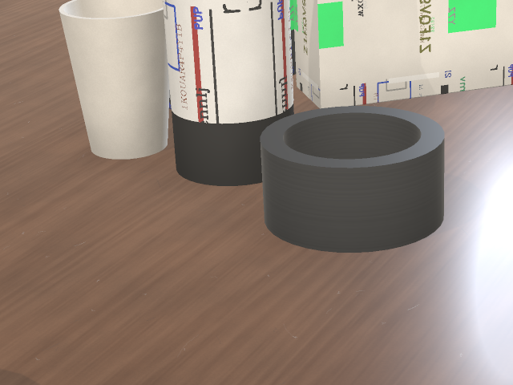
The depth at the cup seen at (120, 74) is 30.7 in.
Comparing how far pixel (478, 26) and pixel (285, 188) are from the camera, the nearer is pixel (285, 188).
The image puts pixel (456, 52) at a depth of 35.1 in.
